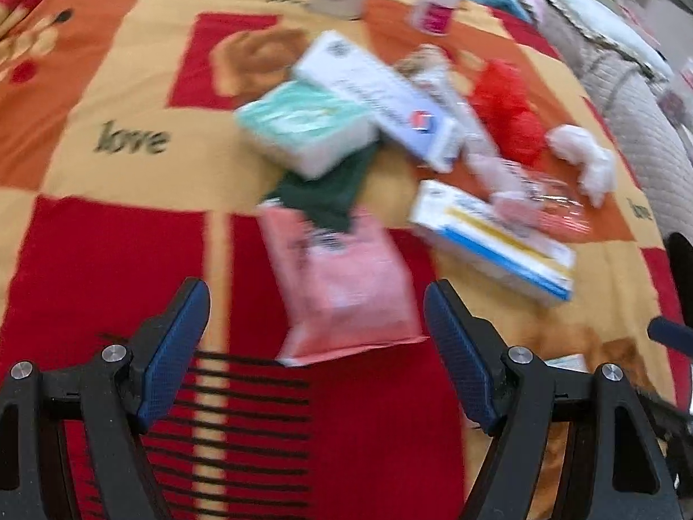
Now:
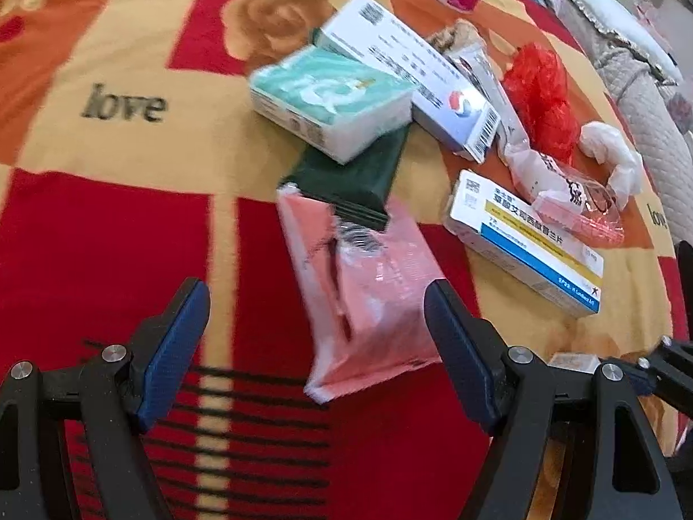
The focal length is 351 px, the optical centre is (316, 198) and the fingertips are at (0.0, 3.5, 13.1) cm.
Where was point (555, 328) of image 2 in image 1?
[525, 317]
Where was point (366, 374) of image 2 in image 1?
[331, 349]
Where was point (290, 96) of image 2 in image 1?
[270, 126]
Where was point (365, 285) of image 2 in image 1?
[333, 280]
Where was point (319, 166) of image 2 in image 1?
[296, 182]
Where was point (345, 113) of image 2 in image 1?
[315, 137]
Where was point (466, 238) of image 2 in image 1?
[430, 239]
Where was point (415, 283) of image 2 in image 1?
[378, 276]
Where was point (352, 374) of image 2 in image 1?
[318, 349]
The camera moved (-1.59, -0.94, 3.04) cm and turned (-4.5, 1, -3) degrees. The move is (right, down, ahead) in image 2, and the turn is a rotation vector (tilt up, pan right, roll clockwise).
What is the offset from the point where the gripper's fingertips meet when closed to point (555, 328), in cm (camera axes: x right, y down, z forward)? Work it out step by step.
Match in image 1: (525, 317)
Lens distortion: too large to triangulate
Estimated depth ≈ 16.5 cm
Right of the camera ≈ 14.5 cm
Down from the camera ≈ 7.9 cm
Offset = (right, down, depth) − fingertips = (14.5, 7.9, 16.5) − (0.0, 3.5, 13.1) = (14.5, 4.4, 3.4) cm
Would closing now pinch that exact spot? no
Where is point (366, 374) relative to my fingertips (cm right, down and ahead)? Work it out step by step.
Match in image 1: (331, 349)
Lens distortion: too large to triangulate
Estimated depth ≈ 12.0 cm
Right of the camera ≈ 1.9 cm
Down from the camera ≈ 6.7 cm
Offset = (right, down, depth) − fingertips = (1.9, 6.7, 12.0) − (0.0, 3.5, 13.1) = (1.9, 3.2, -1.1) cm
Would closing now pinch that exact spot? no
